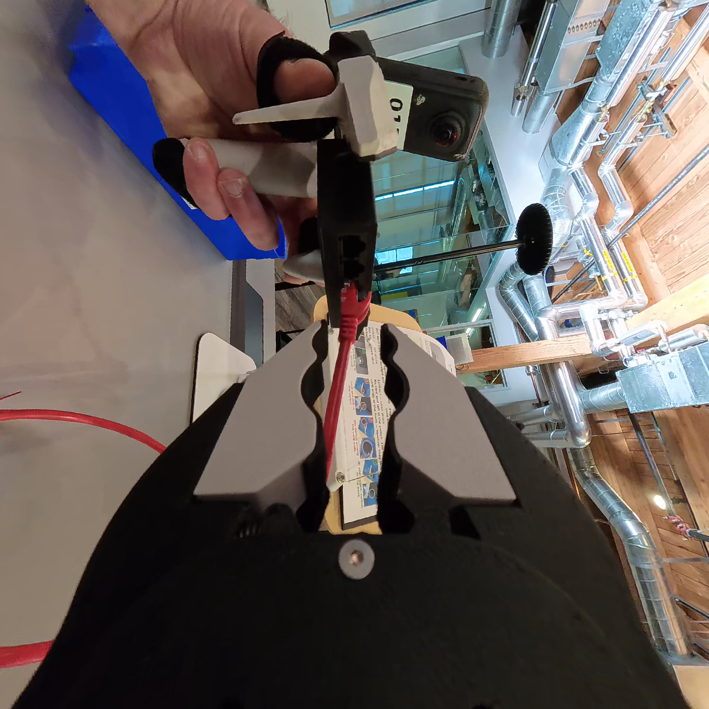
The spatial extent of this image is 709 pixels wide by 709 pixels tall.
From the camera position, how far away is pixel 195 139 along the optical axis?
0.163 meters

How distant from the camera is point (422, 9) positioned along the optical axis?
380.8cm

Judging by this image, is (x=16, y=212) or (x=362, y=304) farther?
(x=16, y=212)

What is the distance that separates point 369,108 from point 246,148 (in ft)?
0.360

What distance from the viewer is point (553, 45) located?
2.637 m

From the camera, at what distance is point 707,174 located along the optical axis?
2.216 m

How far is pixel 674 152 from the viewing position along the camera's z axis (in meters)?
2.431

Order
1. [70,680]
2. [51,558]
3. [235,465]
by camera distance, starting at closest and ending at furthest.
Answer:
[70,680] < [235,465] < [51,558]

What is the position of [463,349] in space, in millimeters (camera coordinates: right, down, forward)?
(620, -26, 1684)

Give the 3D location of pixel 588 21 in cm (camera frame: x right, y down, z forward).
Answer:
(190.2, -270.3, 241.5)

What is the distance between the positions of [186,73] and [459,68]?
19.107 ft

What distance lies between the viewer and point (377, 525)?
1.243 feet

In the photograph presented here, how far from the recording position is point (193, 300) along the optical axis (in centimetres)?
40.8

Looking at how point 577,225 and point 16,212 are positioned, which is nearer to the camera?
point 16,212

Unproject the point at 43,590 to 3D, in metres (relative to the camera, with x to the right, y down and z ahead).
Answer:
(-0.214, 0.162, 0.204)

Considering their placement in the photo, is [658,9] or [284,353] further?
[658,9]

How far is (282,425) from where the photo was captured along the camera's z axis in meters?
0.079

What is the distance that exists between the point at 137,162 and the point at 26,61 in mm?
104

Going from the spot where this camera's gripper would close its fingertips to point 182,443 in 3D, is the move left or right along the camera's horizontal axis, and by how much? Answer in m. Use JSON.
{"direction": "left", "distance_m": 0.044}

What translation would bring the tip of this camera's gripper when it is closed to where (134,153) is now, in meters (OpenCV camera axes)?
(-0.249, -0.212, 0.184)

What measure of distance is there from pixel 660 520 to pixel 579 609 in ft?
15.380

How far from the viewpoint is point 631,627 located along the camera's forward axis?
0.046m

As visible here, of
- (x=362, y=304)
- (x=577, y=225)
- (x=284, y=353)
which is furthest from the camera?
(x=577, y=225)

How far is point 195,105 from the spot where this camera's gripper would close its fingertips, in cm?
16.0

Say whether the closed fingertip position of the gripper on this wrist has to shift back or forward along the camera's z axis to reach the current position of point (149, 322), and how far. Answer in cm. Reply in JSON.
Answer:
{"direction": "forward", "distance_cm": 17.7}

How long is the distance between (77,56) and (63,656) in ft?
1.364

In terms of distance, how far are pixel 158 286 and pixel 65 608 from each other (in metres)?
0.296
